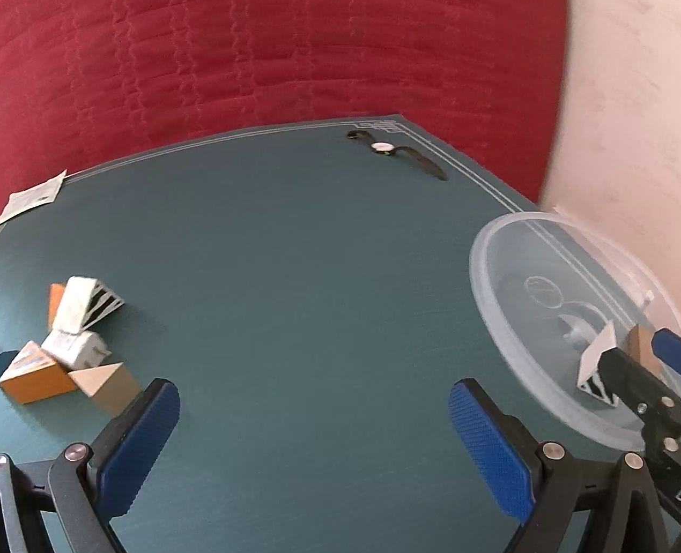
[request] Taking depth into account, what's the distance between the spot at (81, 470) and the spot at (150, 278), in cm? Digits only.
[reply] 21.2
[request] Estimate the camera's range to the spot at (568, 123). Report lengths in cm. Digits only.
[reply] 66.3
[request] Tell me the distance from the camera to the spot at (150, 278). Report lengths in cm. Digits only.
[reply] 23.6
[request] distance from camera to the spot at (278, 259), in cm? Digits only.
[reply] 25.7
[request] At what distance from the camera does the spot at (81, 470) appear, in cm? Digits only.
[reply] 5.0
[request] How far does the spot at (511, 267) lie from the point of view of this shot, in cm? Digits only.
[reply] 24.8
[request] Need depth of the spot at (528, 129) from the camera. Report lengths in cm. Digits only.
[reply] 67.2
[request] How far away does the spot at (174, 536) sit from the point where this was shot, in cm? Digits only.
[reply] 10.5
